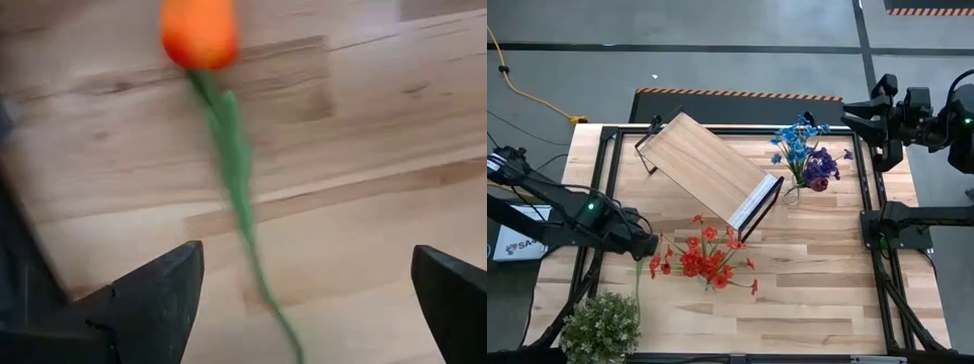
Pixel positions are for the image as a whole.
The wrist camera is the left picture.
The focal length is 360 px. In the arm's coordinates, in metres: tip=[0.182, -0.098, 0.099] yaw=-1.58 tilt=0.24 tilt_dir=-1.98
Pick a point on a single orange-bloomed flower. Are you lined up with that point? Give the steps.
Single orange-bloomed flower: at (199, 32)
Spot straight below the gripper: (257, 155)
Gap right in the image ~ -0.027 m
Gap up in the image ~ 0.065 m
Image right, in the arm's axes = (cos(yaw), sin(yaw)) = (cos(-1.58), sin(-1.58)) = (-0.009, -1.000)
Image up, in the arm's axes = (-sin(yaw), cos(yaw)) = (1.000, -0.009)
Move = gap right * image right + gap up * image up = -0.027 * (-0.009, -1.000) + 0.065 * (1.000, -0.009) = (0.065, 0.026) m
Goal = tip + move = (0.182, -0.098) + (0.065, 0.026) = (0.247, -0.072) m
Distance to move = sqrt(0.065**2 + 0.026**2) = 0.070 m
Lined up (within 0.02 m)? 0.070 >= 0.02, so no
